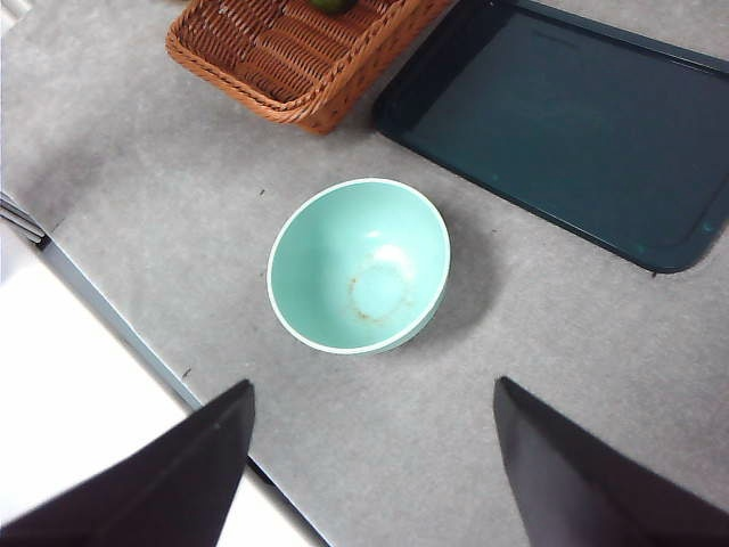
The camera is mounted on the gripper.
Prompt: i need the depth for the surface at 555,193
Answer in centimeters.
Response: 35.8

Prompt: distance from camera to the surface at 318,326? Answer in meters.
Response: 0.348

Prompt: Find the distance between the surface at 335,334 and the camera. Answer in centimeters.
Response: 35.0

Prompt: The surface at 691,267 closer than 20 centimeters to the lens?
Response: No.

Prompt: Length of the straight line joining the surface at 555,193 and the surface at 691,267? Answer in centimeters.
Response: 9.6

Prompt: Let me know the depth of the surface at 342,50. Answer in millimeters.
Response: 462

